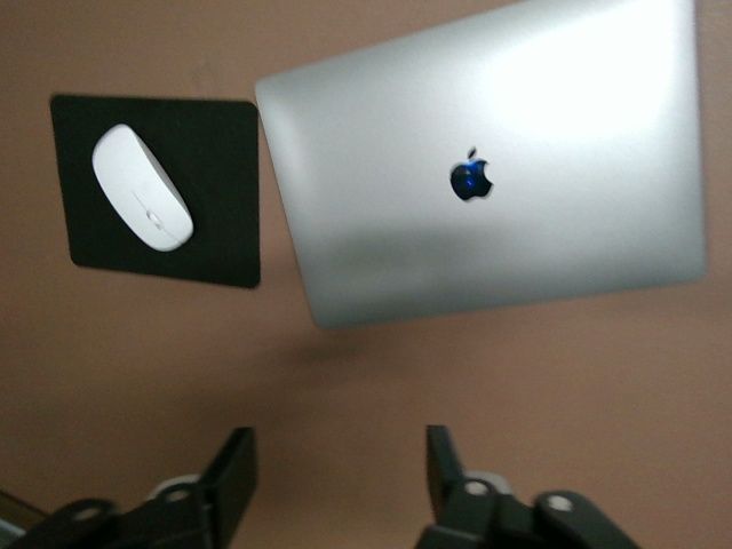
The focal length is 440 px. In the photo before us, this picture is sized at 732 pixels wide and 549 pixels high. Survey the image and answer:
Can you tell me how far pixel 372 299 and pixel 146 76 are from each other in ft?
0.882

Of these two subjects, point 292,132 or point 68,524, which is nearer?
point 68,524

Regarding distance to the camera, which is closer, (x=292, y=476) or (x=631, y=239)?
(x=631, y=239)

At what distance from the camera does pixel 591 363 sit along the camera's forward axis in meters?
0.353

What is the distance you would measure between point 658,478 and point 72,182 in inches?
23.02

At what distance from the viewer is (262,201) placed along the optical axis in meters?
0.380

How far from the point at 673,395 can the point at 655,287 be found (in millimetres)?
91

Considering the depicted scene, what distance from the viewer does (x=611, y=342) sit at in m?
0.345

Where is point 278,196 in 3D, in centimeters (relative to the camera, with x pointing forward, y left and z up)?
(37.6, 7.7, 7.0)

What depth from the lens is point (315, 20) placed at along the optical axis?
0.331 metres

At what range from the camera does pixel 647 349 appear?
340 mm

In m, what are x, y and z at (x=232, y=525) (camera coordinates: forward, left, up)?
(0.130, 0.040, -0.073)

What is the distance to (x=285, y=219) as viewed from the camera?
0.380 metres

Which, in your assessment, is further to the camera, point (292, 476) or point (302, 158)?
point (292, 476)

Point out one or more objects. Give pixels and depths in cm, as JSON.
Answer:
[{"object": "silver-grey laptop", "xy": [492, 172], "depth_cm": 32.6}]

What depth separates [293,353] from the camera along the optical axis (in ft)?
1.355

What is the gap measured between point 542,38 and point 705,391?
290 millimetres

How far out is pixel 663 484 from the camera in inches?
14.41
